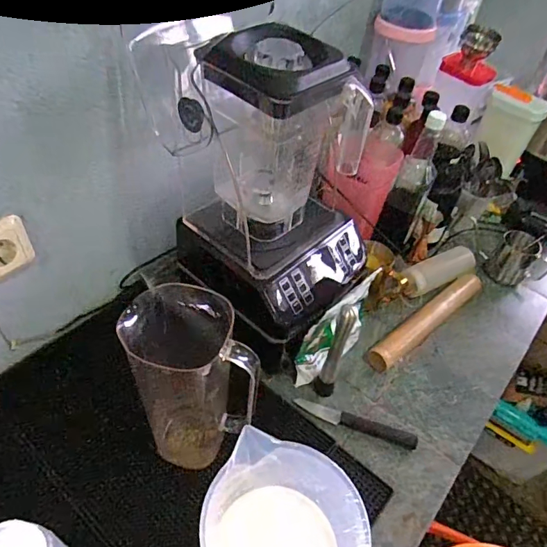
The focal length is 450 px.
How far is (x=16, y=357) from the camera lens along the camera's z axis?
0.703 m

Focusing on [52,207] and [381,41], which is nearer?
[52,207]

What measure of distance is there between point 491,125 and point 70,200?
0.958 meters

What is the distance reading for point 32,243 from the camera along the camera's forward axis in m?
0.630

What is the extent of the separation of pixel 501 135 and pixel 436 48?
271 mm

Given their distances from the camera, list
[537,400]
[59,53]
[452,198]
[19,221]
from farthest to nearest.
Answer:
[537,400], [452,198], [19,221], [59,53]

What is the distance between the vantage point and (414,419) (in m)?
0.721

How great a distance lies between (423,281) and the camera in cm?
86.8

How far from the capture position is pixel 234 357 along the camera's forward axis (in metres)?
0.475

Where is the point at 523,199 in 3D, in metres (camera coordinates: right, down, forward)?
(0.609, -0.180, 1.105)

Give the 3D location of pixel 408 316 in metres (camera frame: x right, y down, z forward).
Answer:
(0.256, 0.082, 0.860)

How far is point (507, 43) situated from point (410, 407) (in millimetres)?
1352

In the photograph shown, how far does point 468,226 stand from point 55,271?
83.9 centimetres

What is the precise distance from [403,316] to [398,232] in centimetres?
18.7

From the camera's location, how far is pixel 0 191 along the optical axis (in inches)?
21.72

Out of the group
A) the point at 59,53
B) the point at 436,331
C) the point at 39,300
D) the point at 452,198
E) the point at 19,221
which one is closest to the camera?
the point at 59,53

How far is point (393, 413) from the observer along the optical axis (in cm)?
72.4

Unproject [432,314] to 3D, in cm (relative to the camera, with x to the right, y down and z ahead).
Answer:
(29.4, 7.5, 83.9)

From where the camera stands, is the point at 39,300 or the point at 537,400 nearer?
the point at 39,300

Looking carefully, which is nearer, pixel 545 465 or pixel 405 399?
pixel 405 399

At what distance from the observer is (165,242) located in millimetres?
833

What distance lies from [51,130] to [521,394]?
4.793ft

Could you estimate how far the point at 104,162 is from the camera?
654 mm
